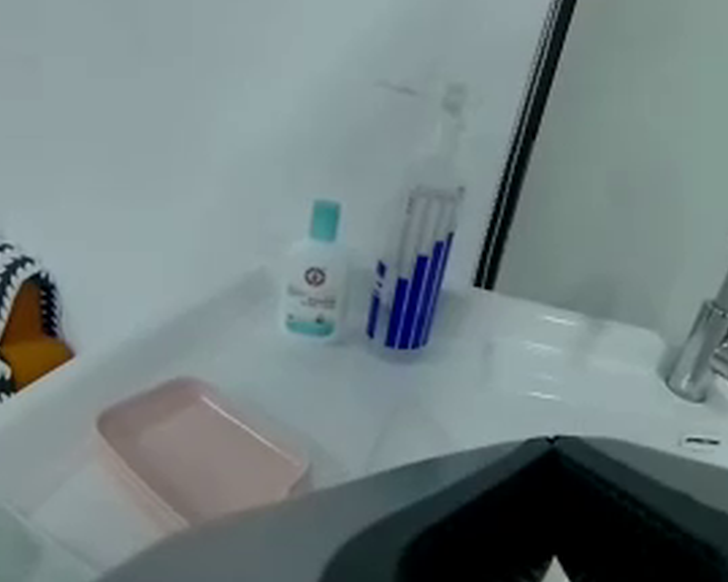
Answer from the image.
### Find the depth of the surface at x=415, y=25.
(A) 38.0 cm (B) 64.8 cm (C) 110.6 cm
(A)

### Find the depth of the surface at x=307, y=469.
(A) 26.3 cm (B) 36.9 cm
(A)

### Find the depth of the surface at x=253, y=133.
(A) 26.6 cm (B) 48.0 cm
(B)

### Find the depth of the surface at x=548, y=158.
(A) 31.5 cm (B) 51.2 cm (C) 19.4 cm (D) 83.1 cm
(B)

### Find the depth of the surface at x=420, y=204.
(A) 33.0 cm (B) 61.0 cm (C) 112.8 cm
(A)

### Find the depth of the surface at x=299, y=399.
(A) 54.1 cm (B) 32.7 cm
(B)

